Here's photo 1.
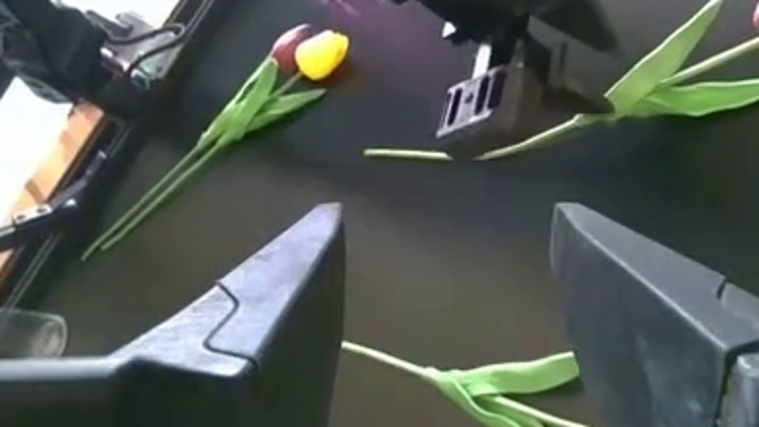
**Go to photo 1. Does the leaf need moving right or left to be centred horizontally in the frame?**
left

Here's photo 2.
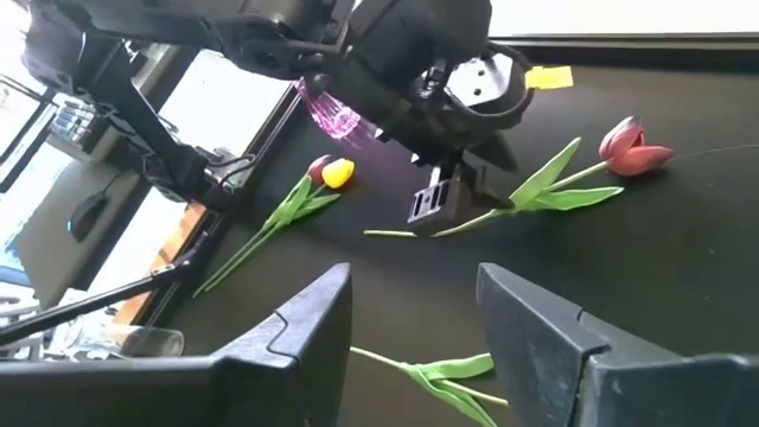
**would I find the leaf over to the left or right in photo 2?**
right

